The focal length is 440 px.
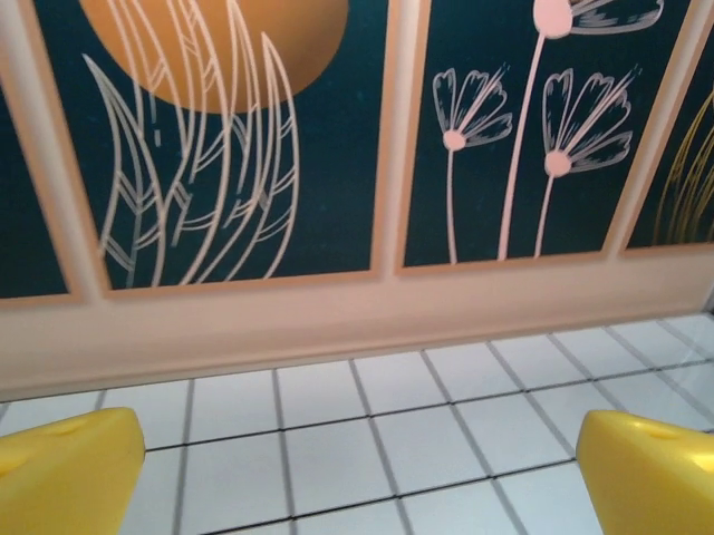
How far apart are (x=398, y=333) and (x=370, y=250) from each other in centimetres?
14.3

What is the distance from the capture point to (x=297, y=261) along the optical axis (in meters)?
0.538

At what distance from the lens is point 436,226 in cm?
55.8

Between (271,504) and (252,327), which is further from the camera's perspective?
(252,327)

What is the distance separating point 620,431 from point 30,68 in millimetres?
498

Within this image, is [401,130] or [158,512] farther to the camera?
[401,130]

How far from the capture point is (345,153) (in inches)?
19.13

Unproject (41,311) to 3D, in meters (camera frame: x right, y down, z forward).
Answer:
(-0.355, 0.047, 0.496)

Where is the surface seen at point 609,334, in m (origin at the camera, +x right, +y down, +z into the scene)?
(0.381, 0.097, 0.655)

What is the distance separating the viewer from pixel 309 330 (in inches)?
23.30

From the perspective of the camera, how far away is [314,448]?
1.515ft

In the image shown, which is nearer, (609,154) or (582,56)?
(582,56)

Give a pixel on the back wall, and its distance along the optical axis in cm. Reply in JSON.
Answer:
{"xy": [224, 167], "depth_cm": 46.5}

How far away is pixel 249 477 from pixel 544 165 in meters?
0.493

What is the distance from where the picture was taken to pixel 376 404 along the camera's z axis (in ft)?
1.704

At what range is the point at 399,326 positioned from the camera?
62.2cm

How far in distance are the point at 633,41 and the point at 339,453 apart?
1.842 feet

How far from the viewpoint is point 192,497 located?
409 mm
